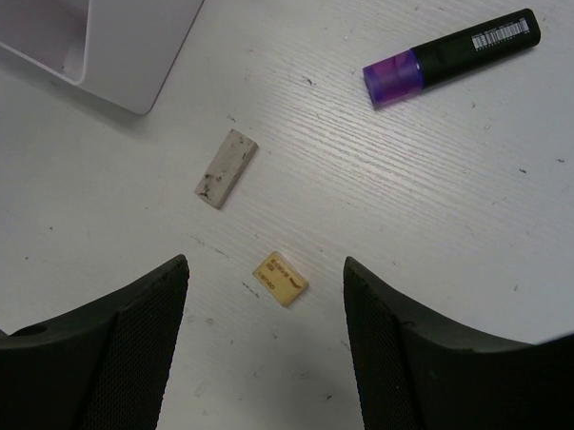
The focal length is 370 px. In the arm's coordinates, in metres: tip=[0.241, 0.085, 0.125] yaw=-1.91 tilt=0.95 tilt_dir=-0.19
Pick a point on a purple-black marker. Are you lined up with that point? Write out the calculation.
Purple-black marker: at (451, 56)
Spot straight below the gripper: (306, 254)
Offset right in the picture ~ 0.094 m
Offset up in the picture ~ 0.124 m
Picture right, in the arm's axes = (cos(yaw), sin(yaw)) = (cos(-1.91), sin(-1.91)) = (-0.333, -0.943)
Picture up, in the arm's axes = (-sin(yaw), cos(yaw)) = (0.943, -0.333)
Move = offset right * picture right + offset up * picture up = 0.094 * (-0.333, -0.943) + 0.124 * (0.943, -0.333) = (0.086, -0.130) m
Target = tip + move = (0.241, 0.085) + (0.086, -0.130) = (0.327, -0.045) m
Distance to move = sqrt(0.086**2 + (-0.130)**2) = 0.156 m
Lined up (within 0.02 m)? 0.156 >= 0.02, so no
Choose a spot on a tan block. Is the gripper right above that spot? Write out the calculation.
Tan block: at (280, 278)
Spot straight below the gripper: (306, 254)
Offset right in the picture ~ -0.016 m
Offset up in the picture ~ -0.016 m
Picture right, in the arm's axes = (cos(yaw), sin(yaw)) = (cos(-1.91), sin(-1.91)) = (-0.333, -0.943)
Picture up, in the arm's axes = (-sin(yaw), cos(yaw)) = (0.943, -0.333)
Move = offset right * picture right + offset up * picture up = -0.016 * (-0.333, -0.943) + (-0.016) * (0.943, -0.333) = (-0.010, 0.020) m
Target = tip + move = (0.241, 0.085) + (-0.010, 0.020) = (0.231, 0.105) m
Distance to move = sqrt((-0.010)**2 + 0.020**2) = 0.022 m
Lined up (within 0.02 m)? 0.022 >= 0.02, so no
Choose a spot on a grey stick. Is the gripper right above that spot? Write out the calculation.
Grey stick: at (226, 167)
Spot straight below the gripper: (306, 254)
Offset right in the picture ~ -0.054 m
Offset up in the picture ~ 0.060 m
Picture right, in the arm's axes = (cos(yaw), sin(yaw)) = (cos(-1.91), sin(-1.91)) = (-0.333, -0.943)
Picture up, in the arm's axes = (-sin(yaw), cos(yaw)) = (0.943, -0.333)
Move = offset right * picture right + offset up * picture up = -0.054 * (-0.333, -0.943) + 0.060 * (0.943, -0.333) = (0.075, 0.031) m
Target = tip + move = (0.241, 0.085) + (0.075, 0.031) = (0.316, 0.116) m
Distance to move = sqrt(0.075**2 + 0.031**2) = 0.081 m
Lined up (within 0.02 m)? 0.081 >= 0.02, so no
